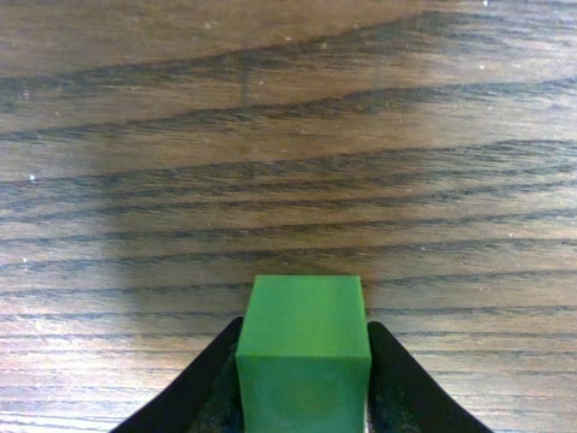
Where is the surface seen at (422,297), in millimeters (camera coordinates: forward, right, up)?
(98, 34, -21)

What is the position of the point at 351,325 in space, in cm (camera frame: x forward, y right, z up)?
(7.9, 1.3, -2.2)

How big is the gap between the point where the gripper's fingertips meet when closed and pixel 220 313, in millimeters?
24

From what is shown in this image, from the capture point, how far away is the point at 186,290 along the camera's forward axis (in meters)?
0.102

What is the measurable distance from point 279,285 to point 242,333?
17 mm

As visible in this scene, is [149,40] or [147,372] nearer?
[149,40]

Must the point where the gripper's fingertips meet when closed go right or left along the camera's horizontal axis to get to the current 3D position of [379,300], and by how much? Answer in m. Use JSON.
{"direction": "right", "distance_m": 0.019}

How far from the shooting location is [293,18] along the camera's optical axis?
0.073m

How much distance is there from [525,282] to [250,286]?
0.224ft

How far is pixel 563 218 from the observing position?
0.283ft

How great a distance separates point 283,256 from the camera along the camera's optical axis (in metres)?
0.096

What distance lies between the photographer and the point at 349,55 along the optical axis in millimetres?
75

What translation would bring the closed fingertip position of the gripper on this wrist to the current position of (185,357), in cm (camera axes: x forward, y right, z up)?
(1.3, -3.3, -0.9)

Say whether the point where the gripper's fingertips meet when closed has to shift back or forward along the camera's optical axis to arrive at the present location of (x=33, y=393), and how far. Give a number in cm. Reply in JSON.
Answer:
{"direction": "forward", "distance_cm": 2.4}

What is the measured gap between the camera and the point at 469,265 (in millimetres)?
93

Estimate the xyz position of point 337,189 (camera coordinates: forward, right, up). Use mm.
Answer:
(87, 11, 6)

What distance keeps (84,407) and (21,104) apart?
93mm

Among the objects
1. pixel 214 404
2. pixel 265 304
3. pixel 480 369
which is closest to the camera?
pixel 214 404

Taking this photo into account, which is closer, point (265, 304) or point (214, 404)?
point (214, 404)

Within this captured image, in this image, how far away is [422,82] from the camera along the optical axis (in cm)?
7.6

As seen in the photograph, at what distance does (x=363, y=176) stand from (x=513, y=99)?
3.3 centimetres

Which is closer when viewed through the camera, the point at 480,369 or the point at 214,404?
the point at 214,404

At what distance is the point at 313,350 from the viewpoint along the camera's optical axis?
2.89 inches

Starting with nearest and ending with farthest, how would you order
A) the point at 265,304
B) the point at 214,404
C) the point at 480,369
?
the point at 214,404 < the point at 265,304 < the point at 480,369

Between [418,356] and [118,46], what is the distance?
0.104 metres

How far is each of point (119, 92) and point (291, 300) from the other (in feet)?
0.184

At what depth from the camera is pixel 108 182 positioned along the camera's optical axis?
9.0cm
